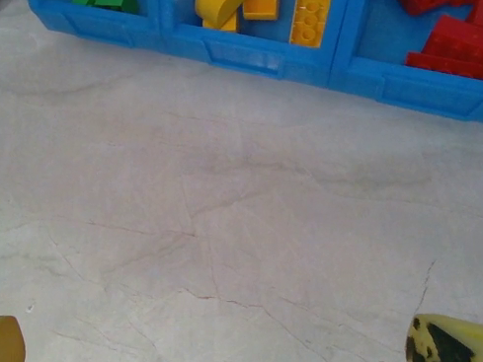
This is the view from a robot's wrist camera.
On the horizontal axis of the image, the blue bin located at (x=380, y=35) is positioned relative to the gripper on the right.
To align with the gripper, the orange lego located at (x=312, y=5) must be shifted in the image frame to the left.
